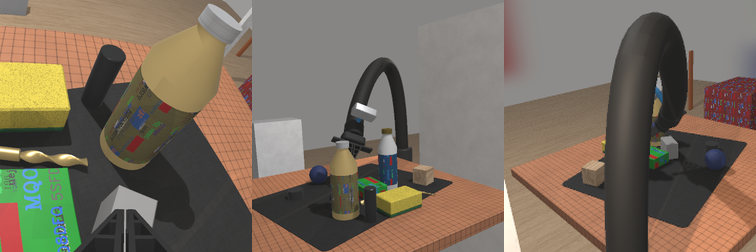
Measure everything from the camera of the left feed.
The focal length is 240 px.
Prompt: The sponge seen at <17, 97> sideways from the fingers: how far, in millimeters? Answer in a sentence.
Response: To line the gripper up with the sponge seen at <17, 97>, it needs to move 99 mm to the left.

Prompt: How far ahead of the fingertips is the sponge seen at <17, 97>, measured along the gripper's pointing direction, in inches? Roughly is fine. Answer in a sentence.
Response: The fingertips would draw level with the sponge seen at <17, 97> after a forward move of 3 in.

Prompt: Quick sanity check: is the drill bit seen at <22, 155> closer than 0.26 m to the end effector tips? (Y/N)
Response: Y

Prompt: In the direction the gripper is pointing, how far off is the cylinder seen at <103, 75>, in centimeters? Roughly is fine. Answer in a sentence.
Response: The fingertips would draw level with the cylinder seen at <103, 75> after a forward move of 13 cm.

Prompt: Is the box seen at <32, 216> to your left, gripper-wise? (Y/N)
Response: Y

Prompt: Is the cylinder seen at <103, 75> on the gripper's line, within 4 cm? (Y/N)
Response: N

